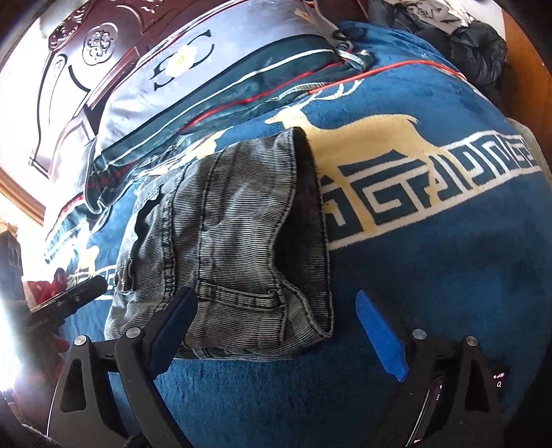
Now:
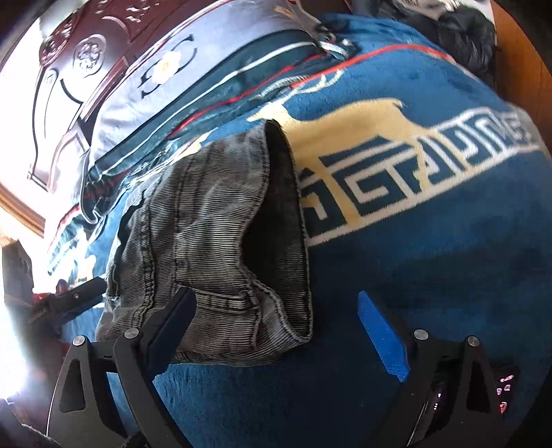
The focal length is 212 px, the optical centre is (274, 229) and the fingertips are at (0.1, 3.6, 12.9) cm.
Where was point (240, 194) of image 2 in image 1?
[270, 198]
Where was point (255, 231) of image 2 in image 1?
[283, 234]
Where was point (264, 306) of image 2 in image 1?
[290, 304]
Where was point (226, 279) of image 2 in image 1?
[254, 279]
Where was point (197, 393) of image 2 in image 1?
[213, 388]
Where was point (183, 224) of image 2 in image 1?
[208, 223]
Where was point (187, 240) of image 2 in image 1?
[214, 239]
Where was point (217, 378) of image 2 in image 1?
[235, 373]
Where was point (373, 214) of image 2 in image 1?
[387, 224]
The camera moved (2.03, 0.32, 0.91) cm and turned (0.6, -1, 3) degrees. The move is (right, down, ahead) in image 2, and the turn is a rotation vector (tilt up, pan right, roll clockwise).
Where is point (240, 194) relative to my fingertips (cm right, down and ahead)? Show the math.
Same point in image 1: (270, 198)
Lens distortion: small
Without the rotation = (270, 198) rotated by (-0.6, 1, -3) degrees = (272, 200)
Disparity in x = 272 - 240 = 32 px
Pixels from centre = 272 - 274 = -2 px
Depth = (focal length · move right - pixels from centre · move ahead) / disparity = (212 · 2.03 - (-2) · 0.91) / 32 = (430.36 - (-1.82)) / 32 = 432.18 / 32 = 13.5 cm
Right of the camera = (x - centre x) · depth / focal length = (240 - 274) · 13.5 / 212 = -2.2 cm
Down from the camera = (y - centre y) · depth / focal length = (194 - 229) · 13.5 / 212 = -2.2 cm
From the fingertips = (right, down, depth) - fingertips = (-2.2, -2.2, 13.5) - (0.1, 3.6, 12.9) = (-2.3, -5.8, 0.6) cm
If I closed now, would that point be between the fingertips? no
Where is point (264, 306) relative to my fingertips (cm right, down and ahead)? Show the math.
Same point in image 1: (290, 304)
Lens distortion: small
Without the rotation = (290, 304) rotated by (-0.6, 1, -3) degrees = (298, 306)
Disparity in x = 298 - 264 = 34 px
Pixels from centre = 298 - 274 = 24 px
Depth = (focal length · move right - pixels from centre · move ahead) / disparity = (212 · 2.03 - 24 · 0.91) / 34 = (430.36 - 21.84) / 34 = 408.52 / 34 = 12.0 cm
Right of the camera ≈ -0.6 cm
Down from the camera ≈ 4.6 cm
From the fingertips = (right, down, depth) - fingertips = (-0.6, 4.6, 12.0) - (0.1, 3.6, 12.9) = (-0.7, 1.0, -0.9) cm
If I closed now, would that point be between the fingertips? yes
